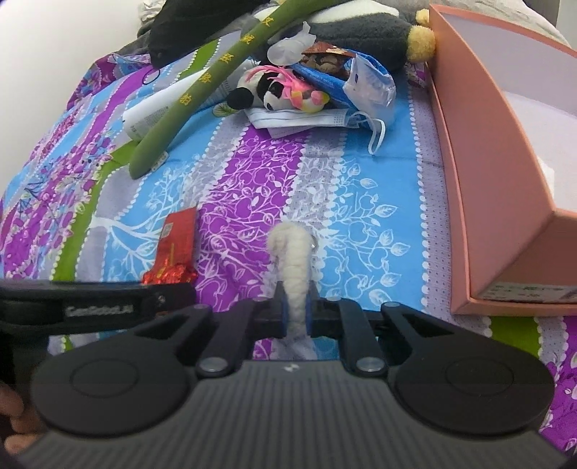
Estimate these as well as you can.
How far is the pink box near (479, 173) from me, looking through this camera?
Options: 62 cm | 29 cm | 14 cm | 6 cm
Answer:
14 cm
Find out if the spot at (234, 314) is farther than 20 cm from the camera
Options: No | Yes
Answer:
No
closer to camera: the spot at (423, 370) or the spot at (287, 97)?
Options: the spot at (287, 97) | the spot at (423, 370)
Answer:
the spot at (423, 370)
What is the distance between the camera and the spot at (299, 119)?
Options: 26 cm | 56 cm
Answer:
26 cm
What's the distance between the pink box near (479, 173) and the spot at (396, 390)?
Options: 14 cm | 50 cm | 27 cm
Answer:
14 cm
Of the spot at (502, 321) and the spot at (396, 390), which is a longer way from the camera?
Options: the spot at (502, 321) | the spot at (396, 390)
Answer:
the spot at (502, 321)
